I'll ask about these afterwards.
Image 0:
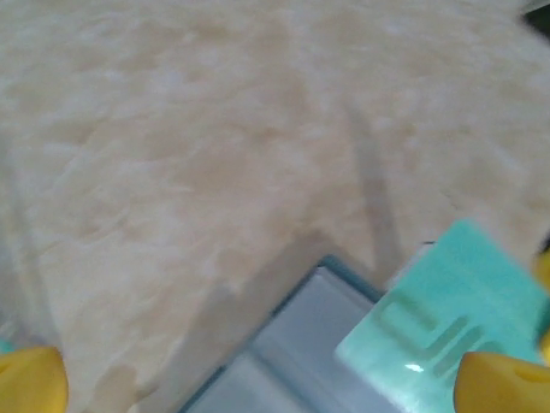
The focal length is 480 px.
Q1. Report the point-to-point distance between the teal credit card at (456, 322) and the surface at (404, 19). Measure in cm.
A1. About 41.8 centimeters.

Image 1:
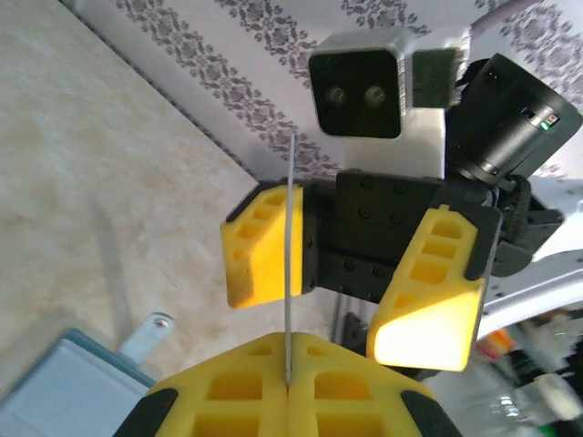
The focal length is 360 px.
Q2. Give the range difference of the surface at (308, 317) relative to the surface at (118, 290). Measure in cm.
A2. About 16.7 centimeters.

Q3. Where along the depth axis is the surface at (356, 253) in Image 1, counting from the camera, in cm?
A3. About 19.0 centimeters.

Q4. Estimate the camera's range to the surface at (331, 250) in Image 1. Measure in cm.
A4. About 19.7 centimeters.

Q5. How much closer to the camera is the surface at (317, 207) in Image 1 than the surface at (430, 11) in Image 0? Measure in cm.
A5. 30.6 centimeters.

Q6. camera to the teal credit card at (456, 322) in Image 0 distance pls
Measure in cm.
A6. About 14.0 centimeters.

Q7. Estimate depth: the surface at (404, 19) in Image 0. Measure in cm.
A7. About 48.4 centimeters.

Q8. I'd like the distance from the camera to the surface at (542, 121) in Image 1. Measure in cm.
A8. About 19.6 centimeters.

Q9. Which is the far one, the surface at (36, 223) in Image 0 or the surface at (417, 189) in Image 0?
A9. The surface at (417, 189) in Image 0.

